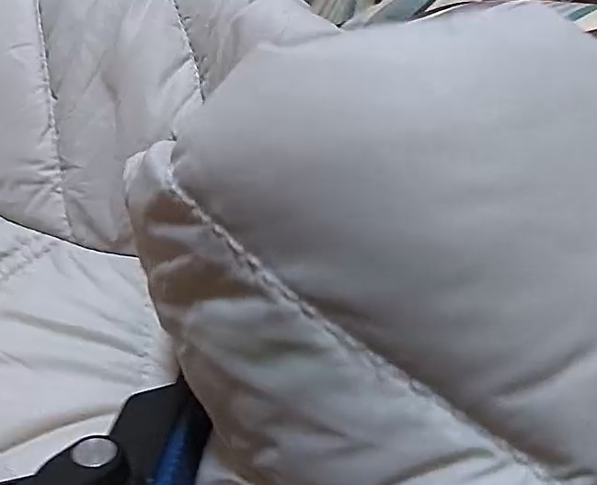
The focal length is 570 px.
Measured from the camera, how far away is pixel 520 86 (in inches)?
2.41

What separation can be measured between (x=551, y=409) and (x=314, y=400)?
27 millimetres

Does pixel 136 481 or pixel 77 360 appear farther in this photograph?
pixel 77 360

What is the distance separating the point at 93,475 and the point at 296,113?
57 mm

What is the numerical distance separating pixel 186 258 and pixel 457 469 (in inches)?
1.60

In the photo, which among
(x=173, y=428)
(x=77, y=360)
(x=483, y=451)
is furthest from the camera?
(x=77, y=360)

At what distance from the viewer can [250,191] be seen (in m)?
0.064

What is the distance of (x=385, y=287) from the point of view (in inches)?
2.37

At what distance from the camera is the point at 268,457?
70 millimetres

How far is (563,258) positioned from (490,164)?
0.54 inches

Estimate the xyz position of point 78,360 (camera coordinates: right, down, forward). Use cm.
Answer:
(-7.1, 3.8, 17.1)

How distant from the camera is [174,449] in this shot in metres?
0.079

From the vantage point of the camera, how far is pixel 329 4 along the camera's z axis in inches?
34.21

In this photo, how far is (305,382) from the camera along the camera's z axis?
0.213 feet

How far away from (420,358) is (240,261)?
0.076 ft

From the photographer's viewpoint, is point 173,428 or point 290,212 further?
point 173,428

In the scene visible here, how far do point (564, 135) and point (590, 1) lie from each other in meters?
1.717

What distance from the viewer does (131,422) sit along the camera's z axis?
3.40 inches

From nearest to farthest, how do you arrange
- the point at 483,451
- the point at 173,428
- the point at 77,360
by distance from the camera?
the point at 483,451
the point at 173,428
the point at 77,360

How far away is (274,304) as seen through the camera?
0.065 meters

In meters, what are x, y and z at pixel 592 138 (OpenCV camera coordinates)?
(0.036, -0.013, 0.063)

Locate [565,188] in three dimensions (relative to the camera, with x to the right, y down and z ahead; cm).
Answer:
(3.1, -0.6, 6.0)
